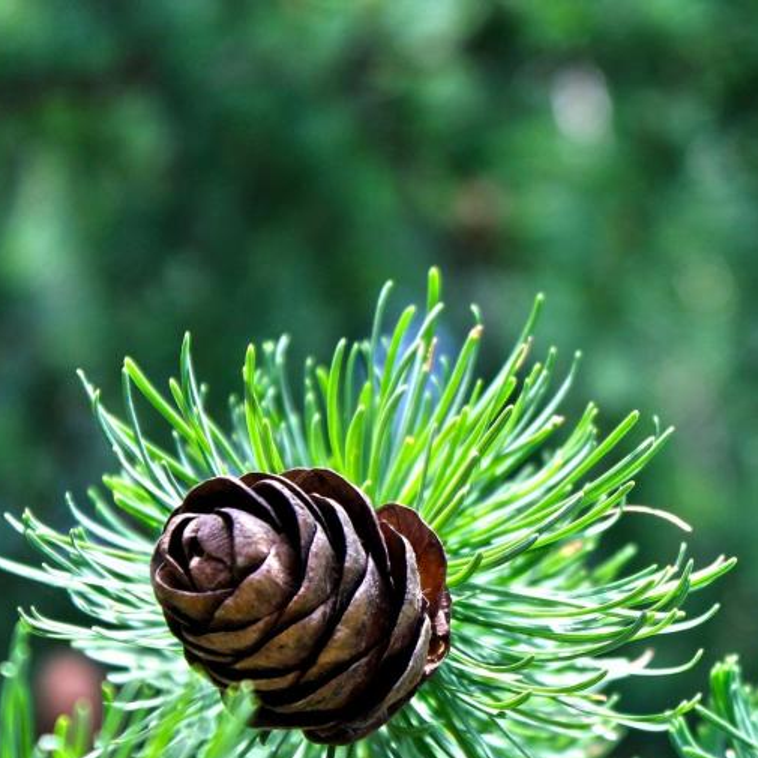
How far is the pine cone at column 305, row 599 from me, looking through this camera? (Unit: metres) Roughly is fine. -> Depth: 0.21 m.
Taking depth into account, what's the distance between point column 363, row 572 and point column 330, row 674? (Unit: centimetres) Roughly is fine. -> Best guess: 1 cm.
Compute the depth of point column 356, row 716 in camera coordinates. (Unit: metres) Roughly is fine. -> Close to 0.21 m.
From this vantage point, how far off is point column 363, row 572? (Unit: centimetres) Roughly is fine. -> 21 cm or so.
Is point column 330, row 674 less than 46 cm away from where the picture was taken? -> Yes.
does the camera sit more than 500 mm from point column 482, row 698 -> No.
